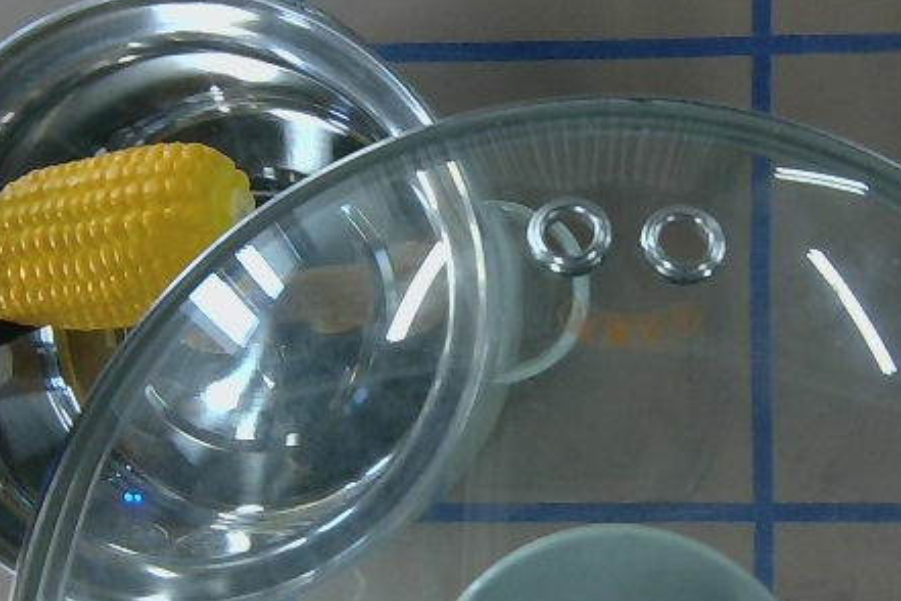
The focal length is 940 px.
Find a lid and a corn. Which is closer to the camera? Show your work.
Lid: pixel (834, 469), depth: about 46.8 cm
Corn: pixel (80, 240), depth: about 27.0 cm
Depths: 27.0 < 46.8
Closer to the camera: corn
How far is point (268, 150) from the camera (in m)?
0.421
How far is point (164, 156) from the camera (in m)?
0.275
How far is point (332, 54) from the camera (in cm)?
36.2
